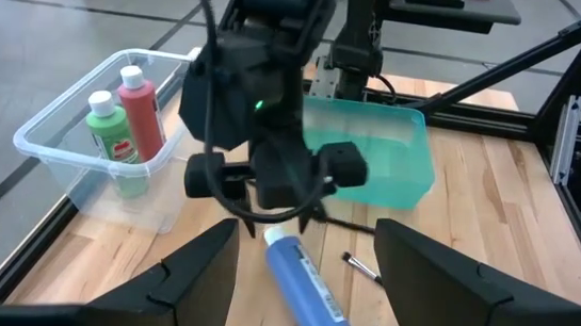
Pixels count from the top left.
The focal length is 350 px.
Along the camera's viewing axis, the green bottle located at (112, 128) is 0.430 metres out.
The camera is separated from the surface at (490, 199) by 0.558 metres.
As far as I can tell, the red bottle located at (142, 109) is 0.469 metres from the camera.
Along the camera's viewing axis, the surface at (228, 319) is 0.395 metres out.
Along the optical axis, the surface at (398, 70) is offset behind the surface at (238, 273) by 2.131 metres.
Comparing the surface at (221, 247) and the surface at (326, 267), the smaller distance from the camera belongs to the surface at (221, 247).
The depth of the surface at (17, 0) is 3.215 metres.
The actual distance between the surface at (326, 267) and the green bottle located at (112, 128) is close to 0.330 metres.
